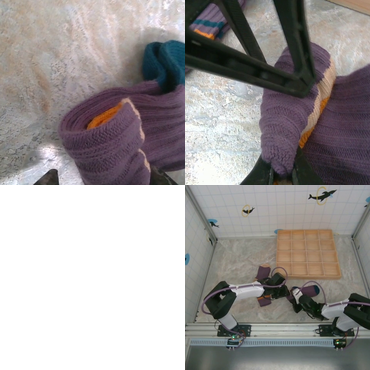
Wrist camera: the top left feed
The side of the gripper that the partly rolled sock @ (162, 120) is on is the right.
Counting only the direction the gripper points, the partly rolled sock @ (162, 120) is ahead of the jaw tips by 4.1 centimeters.
